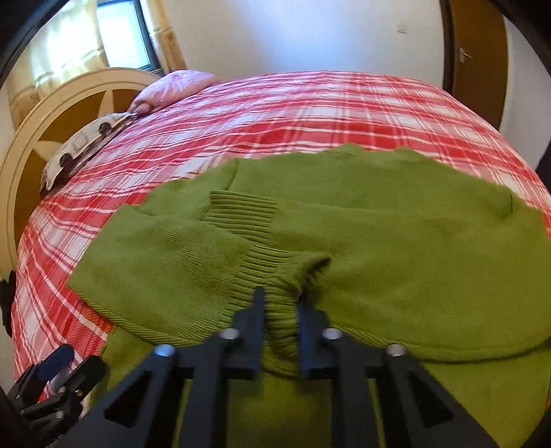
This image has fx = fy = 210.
**Question:** Estimate depth: point (426, 286).
**Answer:** about 11.5 cm

**Question:** What depth does the camera see point (363, 117) at?
**Answer:** about 31.3 cm

**Question:** What's the distance to point (445, 333) from the camera position?
**Answer:** about 9.0 cm

**Question:** Tell me if point (311, 112) is farther away than point (397, 299).
**Answer:** yes

**Question:** does point (425, 283) exceed 8 cm in distance from the camera
**Answer:** yes

**Question:** Estimate how far from the lens point (405, 311) is.
**Answer:** about 10.8 cm

**Question:** Between point (363, 117) and point (445, 333), what's the distance?
**Answer:** about 35.6 cm

